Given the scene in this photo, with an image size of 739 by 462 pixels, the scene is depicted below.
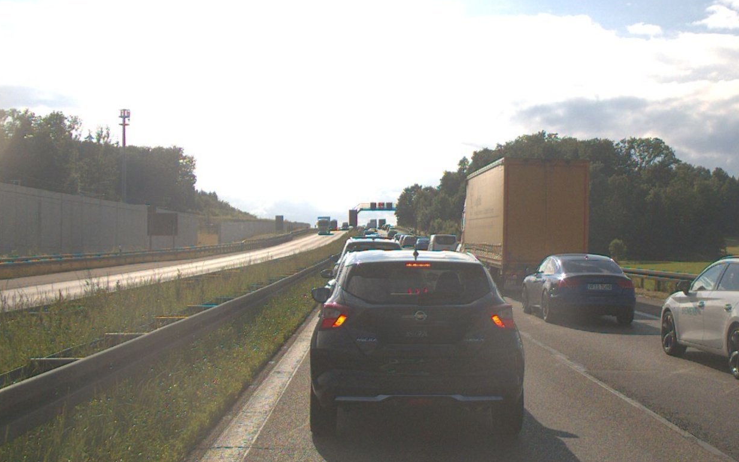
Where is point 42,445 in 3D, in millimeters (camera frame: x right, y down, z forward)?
(-1937, 1214, 5834)

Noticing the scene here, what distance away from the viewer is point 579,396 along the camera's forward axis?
983cm

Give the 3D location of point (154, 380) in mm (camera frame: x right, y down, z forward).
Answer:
(-1888, 1248, 8599)

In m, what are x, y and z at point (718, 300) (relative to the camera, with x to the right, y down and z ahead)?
(4.53, 0.86, 12.31)

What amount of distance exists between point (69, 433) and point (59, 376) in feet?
1.24

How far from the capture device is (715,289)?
12.6 m

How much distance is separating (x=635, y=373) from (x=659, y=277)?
20.9 m

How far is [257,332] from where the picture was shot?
14.1 meters

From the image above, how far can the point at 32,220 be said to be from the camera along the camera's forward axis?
72409mm

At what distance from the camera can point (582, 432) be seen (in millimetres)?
7920

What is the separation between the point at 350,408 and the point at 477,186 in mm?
27728

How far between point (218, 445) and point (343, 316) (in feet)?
4.34

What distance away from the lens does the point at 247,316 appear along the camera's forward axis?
15.3m

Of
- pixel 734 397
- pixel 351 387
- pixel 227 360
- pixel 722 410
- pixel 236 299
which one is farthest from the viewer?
pixel 236 299

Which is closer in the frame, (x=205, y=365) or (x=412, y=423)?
(x=412, y=423)

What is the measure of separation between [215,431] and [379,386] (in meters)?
1.57

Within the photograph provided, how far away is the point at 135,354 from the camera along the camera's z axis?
8.01 m

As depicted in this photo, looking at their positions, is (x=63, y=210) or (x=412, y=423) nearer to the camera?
(x=412, y=423)

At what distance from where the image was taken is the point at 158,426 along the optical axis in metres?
7.62

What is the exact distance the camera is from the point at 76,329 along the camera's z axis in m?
9.84

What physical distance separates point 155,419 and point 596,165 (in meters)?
23.1

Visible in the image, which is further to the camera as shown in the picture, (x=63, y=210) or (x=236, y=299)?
(x=63, y=210)

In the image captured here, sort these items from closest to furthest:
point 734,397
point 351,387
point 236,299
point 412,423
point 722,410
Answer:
point 351,387, point 412,423, point 722,410, point 734,397, point 236,299
